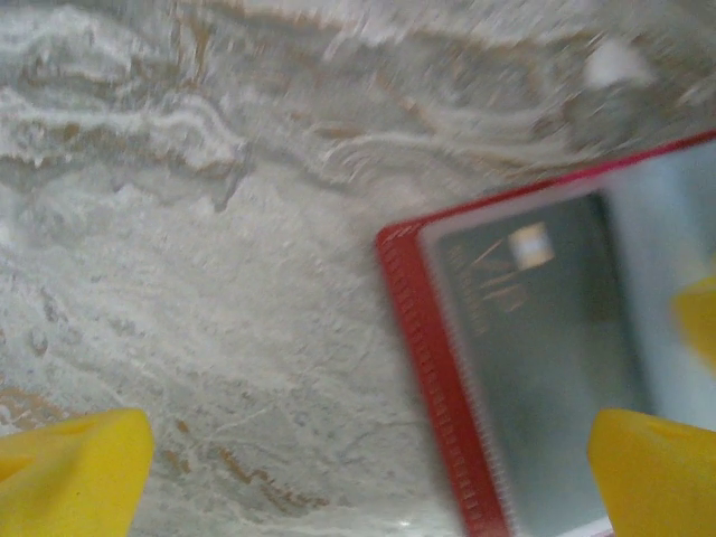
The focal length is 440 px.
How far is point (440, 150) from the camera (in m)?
0.136
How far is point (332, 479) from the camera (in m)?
0.122
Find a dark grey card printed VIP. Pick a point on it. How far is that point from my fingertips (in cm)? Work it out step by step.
Where the fingertips would meet: pixel (369, 434), depth ≈ 9.3 cm
Dark grey card printed VIP: pixel (528, 280), depth ≈ 13.2 cm
Ahead = object depth − fingertip depth = 13.2 − 9.3 = 3.9 cm
Right of the fingertips ≈ 4.8 cm
Down from the fingertips ≈ -3.2 cm
Straight-line distance = √(ahead² + right² + down²) = √(3.9² + 4.8² + (-3.2)²) = 7.0 cm
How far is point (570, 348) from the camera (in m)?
0.129
